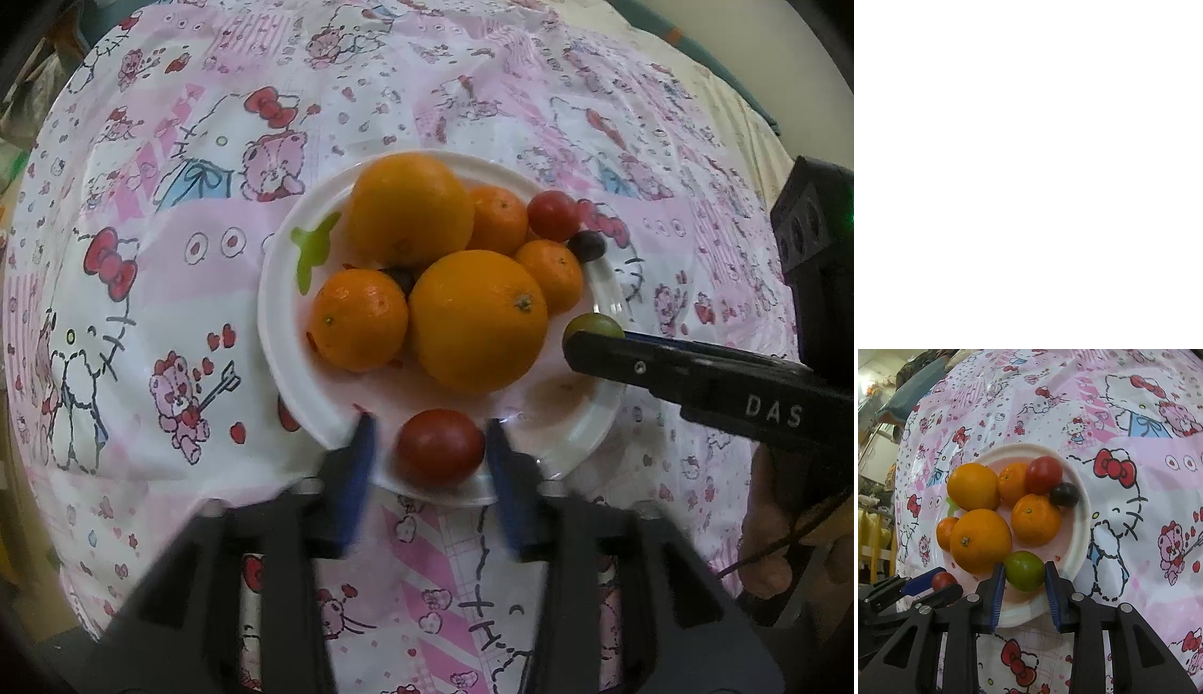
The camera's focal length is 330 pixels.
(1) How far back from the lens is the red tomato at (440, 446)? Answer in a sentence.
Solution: The distance between the lens and the red tomato at (440, 446) is 4 inches.
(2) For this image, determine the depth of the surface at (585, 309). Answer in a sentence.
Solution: Relative to the camera, the surface at (585, 309) sits at a depth of 7 inches.
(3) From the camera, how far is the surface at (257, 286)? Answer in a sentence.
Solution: In camera coordinates, the surface at (257, 286) has a depth of 6 inches.
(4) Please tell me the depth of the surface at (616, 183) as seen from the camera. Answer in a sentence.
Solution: Seen from the camera, the surface at (616, 183) lies at a depth of 9 inches.
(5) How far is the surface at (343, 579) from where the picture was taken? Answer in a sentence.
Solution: The estimated depth of the surface at (343, 579) from the camera is 5 inches.
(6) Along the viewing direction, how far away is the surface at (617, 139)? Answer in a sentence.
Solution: The surface at (617, 139) sits 10 inches from the camera.
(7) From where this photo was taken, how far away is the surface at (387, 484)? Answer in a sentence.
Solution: Seen from the camera, the surface at (387, 484) lies at a depth of 5 inches.
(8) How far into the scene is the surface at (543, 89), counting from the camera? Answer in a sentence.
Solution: Relative to the camera, the surface at (543, 89) sits at a depth of 10 inches.
